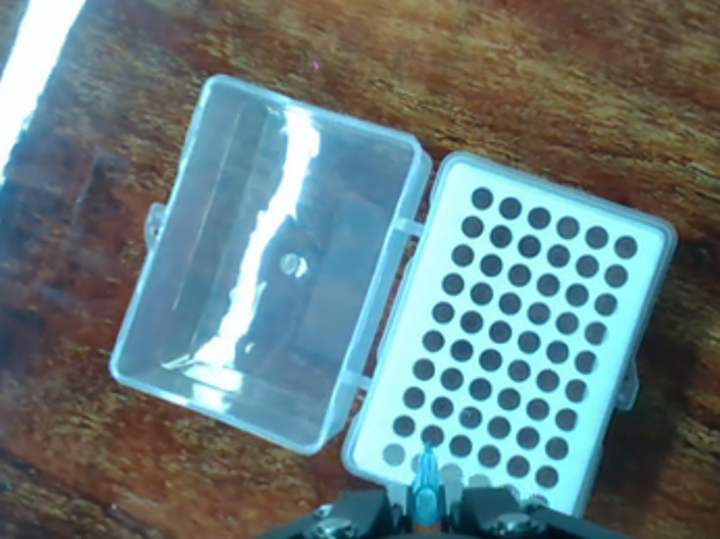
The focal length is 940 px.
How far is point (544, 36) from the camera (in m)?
0.381
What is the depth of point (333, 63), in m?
0.384
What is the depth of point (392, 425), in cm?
32.7
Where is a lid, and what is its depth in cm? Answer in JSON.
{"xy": [279, 240], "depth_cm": 38.2}
